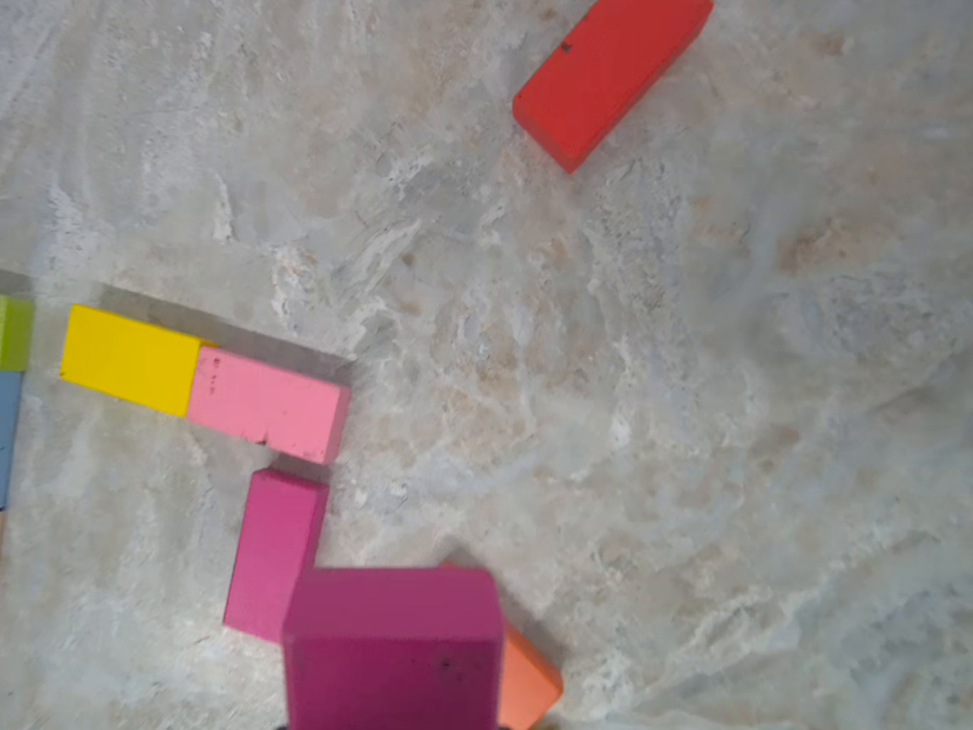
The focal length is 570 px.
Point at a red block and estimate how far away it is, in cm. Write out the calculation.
Location: (640, 26)
Endpoints: (575, 26), (645, 90)
Size in the image = sqrt((645 - 575)**2 + (90 - 26)**2) = 95 px
True size ~ 3.2 cm
Distance = focal length * true size / size in the image = 570 * 3.2 / 95 = 19.2 cm
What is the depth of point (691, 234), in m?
0.21
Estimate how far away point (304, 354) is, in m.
0.24
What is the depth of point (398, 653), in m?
0.07
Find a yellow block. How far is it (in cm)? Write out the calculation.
Location: (134, 360)
Endpoints: (117, 396), (140, 322)
Size in the image = sqrt((140 - 117)**2 + (396 - 322)**2) = 77 px
True size ~ 3.1 cm
Distance = focal length * true size / size in the image = 570 * 3.1 / 77 = 22.9 cm
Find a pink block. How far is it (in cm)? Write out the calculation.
Location: (270, 406)
Endpoints: (193, 383), (342, 428)
Size in the image = sqrt((342 - 193)**2 + (428 - 383)**2) = 156 px
True size ~ 6.3 cm
Distance = focal length * true size / size in the image = 570 * 6.3 / 156 = 23.0 cm
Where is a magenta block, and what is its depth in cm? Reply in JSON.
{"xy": [395, 636], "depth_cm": 6.9}
